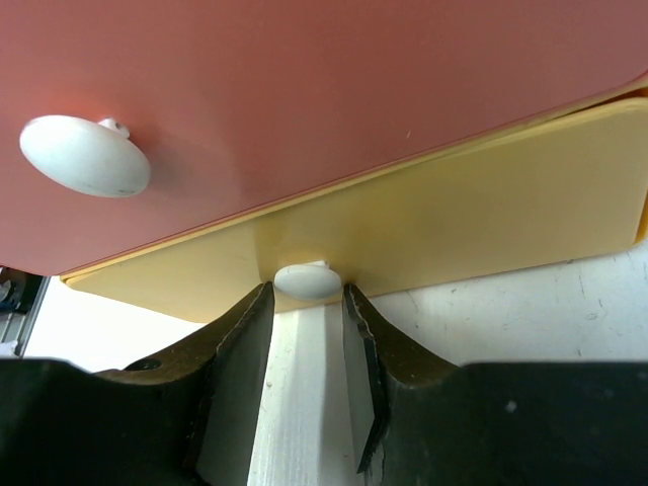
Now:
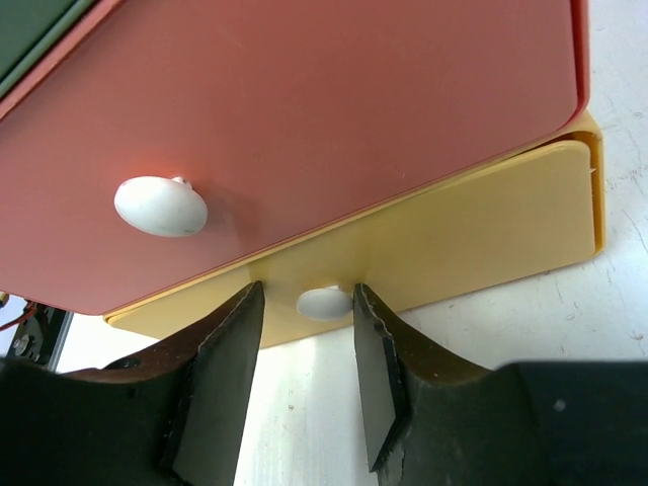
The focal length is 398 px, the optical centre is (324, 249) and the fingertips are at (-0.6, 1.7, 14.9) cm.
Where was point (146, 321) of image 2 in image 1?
[108, 285]
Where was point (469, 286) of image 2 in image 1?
[477, 270]
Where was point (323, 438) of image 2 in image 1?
[300, 422]
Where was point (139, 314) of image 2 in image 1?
[100, 277]
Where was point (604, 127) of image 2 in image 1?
out of view
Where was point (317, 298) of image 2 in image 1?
[301, 275]
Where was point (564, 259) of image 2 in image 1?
[594, 248]
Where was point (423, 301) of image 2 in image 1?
[423, 282]
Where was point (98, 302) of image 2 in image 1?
[50, 262]
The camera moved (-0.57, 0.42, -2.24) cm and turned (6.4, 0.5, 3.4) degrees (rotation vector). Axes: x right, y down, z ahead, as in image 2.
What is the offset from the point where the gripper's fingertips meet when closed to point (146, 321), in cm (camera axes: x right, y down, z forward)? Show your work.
In image 1: (108, 285)
Lens distortion: small
Without the rotation = (108, 285) rotated by (-6.4, -0.5, -3.4) degrees = (103, 344)
Disparity in x = 103 - 146 = -43 px
Pixels from centre = 103 - 324 = -221 px
Depth = (focal length · move right - pixels from centre · move ahead) / disparity = (398 · (-0.57) - (-221) · (-2.24)) / (-43) = (-226.86 - 495.04) / (-43) = -721.9 / (-43) = 16.8 cm
Right of the camera = (x - centre x) · depth / focal length = (146 - 324) · 16.8 / 398 = -7.5 cm
Down from the camera = (y - centre y) · depth / focal length = (321 - 249) · 16.8 / 398 = 3.0 cm
Offset = (right, down, depth) - fingertips = (-7.5, 3.0, 16.8) - (-0.6, 1.7, 14.9) = (-6.9, 1.3, 1.9) cm
Between the fingers? no
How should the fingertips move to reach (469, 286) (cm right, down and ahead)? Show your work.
In image 1: (477, 270)
Lens distortion: small
Without the rotation = (477, 270) rotated by (-6.4, -0.5, -3.4) degrees = (477, 306)
Disparity in y = 306 - 286 = 20 px
Pixels from centre = 306 - 249 = 57 px
Depth = (focal length · move down - pixels from centre · move ahead) / disparity = (398 · 0.42 - 57 · (-2.24)) / 20 = (167.16 - (-127.68)) / 20 = 294.84 / 20 = 14.7 cm
Right of the camera = (x - centre x) · depth / focal length = (469 - 324) · 14.7 / 398 = 5.4 cm
Down from the camera = (y - centre y) · depth / focal length = (286 - 249) · 14.7 / 398 = 1.4 cm
Offset = (right, down, depth) - fingertips = (5.4, 1.4, 14.7) - (-0.6, 1.7, 14.9) = (6.0, -0.3, -0.2) cm
Between the fingers? no
